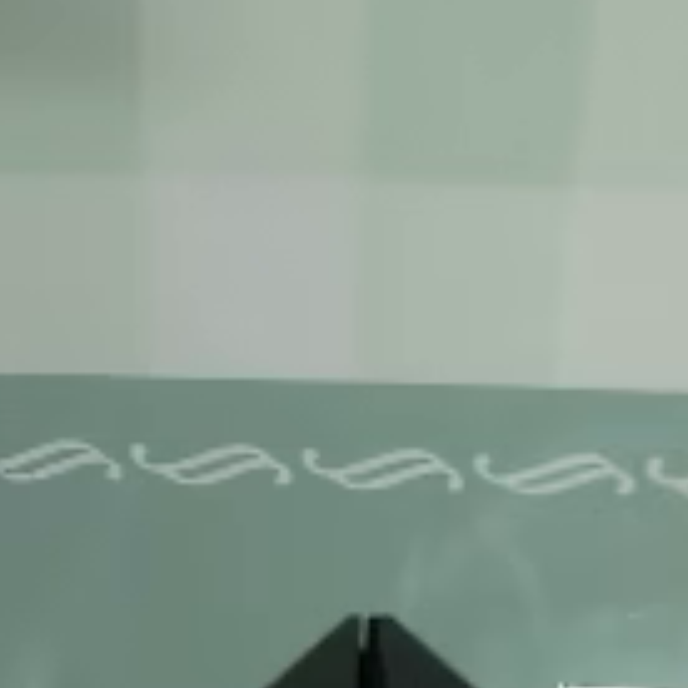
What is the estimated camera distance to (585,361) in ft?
0.79

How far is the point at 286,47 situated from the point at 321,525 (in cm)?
10.2

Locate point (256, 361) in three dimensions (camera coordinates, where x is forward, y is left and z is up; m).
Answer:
(0.242, 0.018, -0.004)

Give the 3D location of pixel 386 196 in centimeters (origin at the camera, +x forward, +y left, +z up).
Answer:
(23.0, -0.8, 2.9)

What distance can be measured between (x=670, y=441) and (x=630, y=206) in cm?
5.2

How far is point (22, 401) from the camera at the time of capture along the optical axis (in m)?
0.25

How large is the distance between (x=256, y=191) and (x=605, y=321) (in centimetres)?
7.6

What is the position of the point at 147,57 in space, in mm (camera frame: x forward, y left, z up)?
(223, 38, 55)

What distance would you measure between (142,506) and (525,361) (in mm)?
90

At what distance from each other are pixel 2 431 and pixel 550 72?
137mm

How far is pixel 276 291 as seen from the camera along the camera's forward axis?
0.24 m

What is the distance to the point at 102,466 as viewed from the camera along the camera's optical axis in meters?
0.25

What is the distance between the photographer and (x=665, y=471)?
24.8cm

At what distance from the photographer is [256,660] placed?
10.42 inches

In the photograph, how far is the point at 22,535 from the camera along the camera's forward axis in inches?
10.10

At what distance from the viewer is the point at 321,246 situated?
0.767ft

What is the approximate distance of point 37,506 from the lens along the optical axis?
254 millimetres

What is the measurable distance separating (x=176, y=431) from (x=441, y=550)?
65mm
